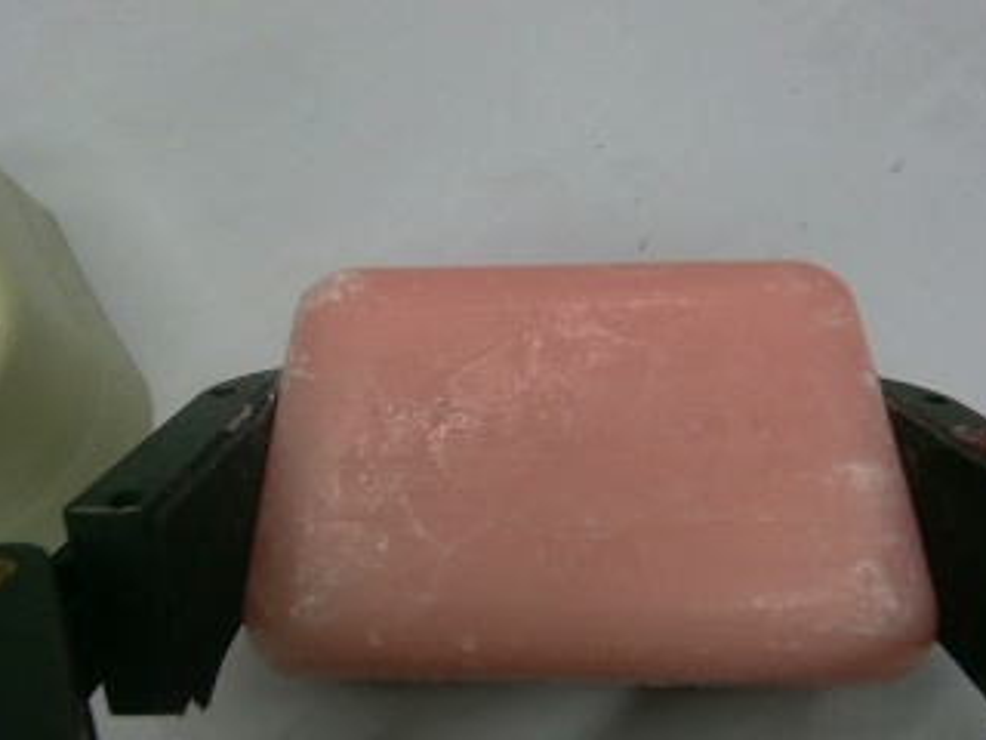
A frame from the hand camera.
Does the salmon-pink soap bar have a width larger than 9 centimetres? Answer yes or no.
no
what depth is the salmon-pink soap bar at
7.2 centimetres
